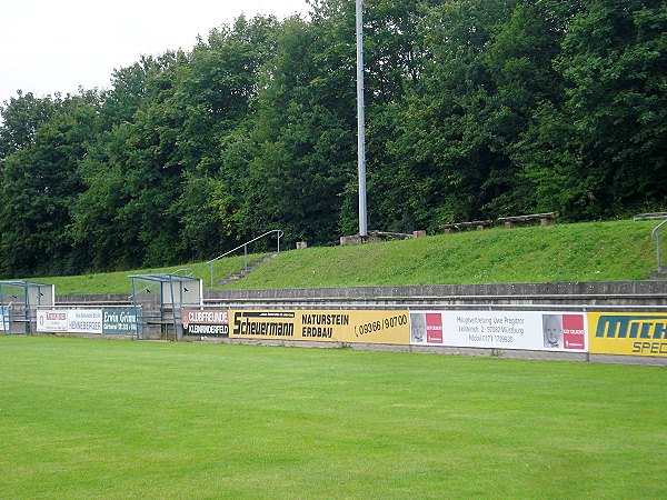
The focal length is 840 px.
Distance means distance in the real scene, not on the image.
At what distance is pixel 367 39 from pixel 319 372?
39296mm

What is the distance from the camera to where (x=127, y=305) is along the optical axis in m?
45.2

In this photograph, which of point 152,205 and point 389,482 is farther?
point 152,205

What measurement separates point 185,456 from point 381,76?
51.7m

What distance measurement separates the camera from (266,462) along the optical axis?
1038 centimetres

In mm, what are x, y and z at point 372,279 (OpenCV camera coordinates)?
(1790, 1336, 38312)

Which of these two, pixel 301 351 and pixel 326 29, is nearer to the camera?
pixel 301 351

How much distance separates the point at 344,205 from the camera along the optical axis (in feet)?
185

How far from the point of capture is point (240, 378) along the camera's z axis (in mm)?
20078

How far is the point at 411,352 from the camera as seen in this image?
26422 mm

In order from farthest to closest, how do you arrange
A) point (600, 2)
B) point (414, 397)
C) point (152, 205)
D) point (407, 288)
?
point (152, 205) > point (600, 2) > point (407, 288) > point (414, 397)

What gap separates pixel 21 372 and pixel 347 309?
36.3 feet

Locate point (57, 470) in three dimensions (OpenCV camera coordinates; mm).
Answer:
(-3367, 2690, 10297)

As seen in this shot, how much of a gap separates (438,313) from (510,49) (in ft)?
83.1

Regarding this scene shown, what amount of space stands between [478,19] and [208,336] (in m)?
26.7

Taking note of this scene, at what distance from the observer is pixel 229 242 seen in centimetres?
6850

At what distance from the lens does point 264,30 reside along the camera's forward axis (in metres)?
72.6

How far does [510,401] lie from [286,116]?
153 ft

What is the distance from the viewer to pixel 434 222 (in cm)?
5147

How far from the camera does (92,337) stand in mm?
41938

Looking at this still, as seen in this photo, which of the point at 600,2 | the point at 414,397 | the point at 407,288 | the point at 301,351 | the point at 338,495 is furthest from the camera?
the point at 600,2

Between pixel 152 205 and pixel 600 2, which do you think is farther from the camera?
pixel 152 205

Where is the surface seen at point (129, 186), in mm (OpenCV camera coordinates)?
(-18097, -5671, 74938)
